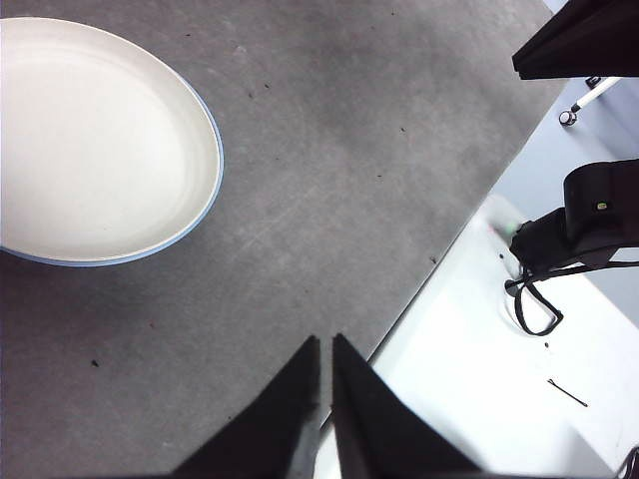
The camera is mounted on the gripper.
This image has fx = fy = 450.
closest to lens, point (66, 316) or point (426, 325): Point (66, 316)
closest to lens, point (532, 15) or the white plate @ (95, 140): The white plate @ (95, 140)
closest to lens, point (617, 377) or point (380, 349): Point (380, 349)
closest to lens, point (256, 265) or point (484, 345): Point (256, 265)
the white plate @ (95, 140)–point (380, 349) distance: 28.8 cm
spatial distance point (484, 345) to point (66, 316): 37.1 cm
point (256, 265) distance from point (617, 377): 44.2 cm
